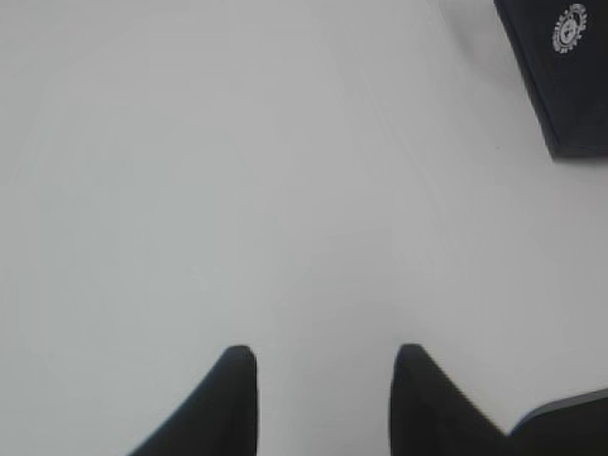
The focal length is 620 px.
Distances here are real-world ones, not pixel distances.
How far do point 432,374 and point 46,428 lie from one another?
0.307m

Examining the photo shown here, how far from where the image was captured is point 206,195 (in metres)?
0.443

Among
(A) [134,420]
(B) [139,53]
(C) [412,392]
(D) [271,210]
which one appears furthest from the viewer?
(B) [139,53]

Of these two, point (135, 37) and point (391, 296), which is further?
point (135, 37)

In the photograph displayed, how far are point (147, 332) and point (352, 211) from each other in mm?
156

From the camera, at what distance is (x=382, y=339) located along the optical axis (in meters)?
0.371

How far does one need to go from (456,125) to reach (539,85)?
69 mm

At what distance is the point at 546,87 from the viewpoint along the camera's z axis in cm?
46.2

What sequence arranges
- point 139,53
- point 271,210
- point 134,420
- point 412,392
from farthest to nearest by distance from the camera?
point 139,53
point 271,210
point 134,420
point 412,392

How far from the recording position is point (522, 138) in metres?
0.459

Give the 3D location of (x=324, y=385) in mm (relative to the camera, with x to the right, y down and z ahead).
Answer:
(12, 90, 356)

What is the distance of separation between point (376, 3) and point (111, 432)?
1.382 feet

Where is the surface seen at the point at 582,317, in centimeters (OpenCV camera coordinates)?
(16.6, 5.4, 37.2)

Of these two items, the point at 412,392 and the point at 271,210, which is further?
the point at 271,210

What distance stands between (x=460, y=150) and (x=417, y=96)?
64mm

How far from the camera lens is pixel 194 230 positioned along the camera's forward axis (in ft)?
1.395

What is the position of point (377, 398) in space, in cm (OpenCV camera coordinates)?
(4.1, 9.6, 35.0)

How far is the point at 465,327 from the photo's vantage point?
0.372m

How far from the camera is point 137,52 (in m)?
0.541

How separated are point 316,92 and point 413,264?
17.6 centimetres

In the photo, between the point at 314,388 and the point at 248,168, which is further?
the point at 248,168

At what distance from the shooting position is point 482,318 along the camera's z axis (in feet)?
1.231

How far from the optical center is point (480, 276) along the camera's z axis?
393mm
